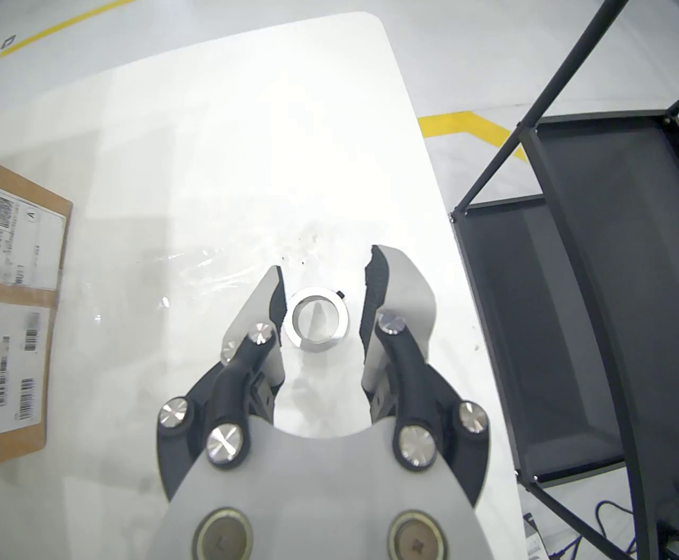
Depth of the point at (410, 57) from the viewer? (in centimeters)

110.3 centimeters

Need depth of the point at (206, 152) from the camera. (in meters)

0.245 meters

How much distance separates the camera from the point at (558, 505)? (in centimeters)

49.4 centimeters

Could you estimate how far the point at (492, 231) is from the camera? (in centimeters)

77.9 centimeters

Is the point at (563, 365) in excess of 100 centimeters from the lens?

No

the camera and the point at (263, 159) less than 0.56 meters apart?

Yes

